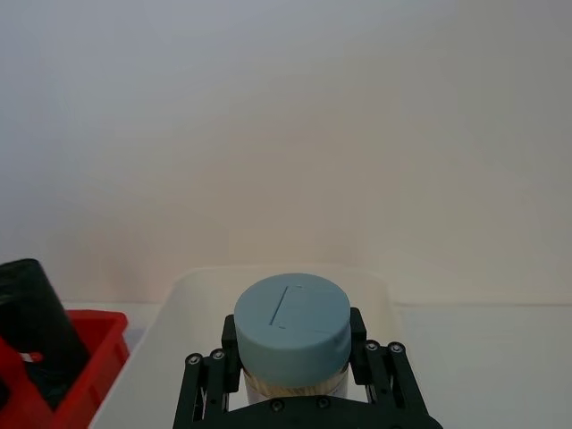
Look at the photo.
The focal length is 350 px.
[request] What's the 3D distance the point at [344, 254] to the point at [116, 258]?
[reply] Just about 11.4 inches.
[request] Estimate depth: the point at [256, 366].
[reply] The camera is 5.0 inches from the point at [256, 366].
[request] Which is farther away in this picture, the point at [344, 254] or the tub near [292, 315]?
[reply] It's the point at [344, 254].
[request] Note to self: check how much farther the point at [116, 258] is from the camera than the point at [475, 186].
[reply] Looks like 3.6 inches.
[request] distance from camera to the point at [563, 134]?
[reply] It's roughly 13.0 inches from the lens.
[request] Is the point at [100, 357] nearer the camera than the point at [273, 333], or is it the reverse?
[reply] The point at [273, 333] sits closer.
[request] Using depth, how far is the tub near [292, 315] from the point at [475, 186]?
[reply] approx 12.2 inches
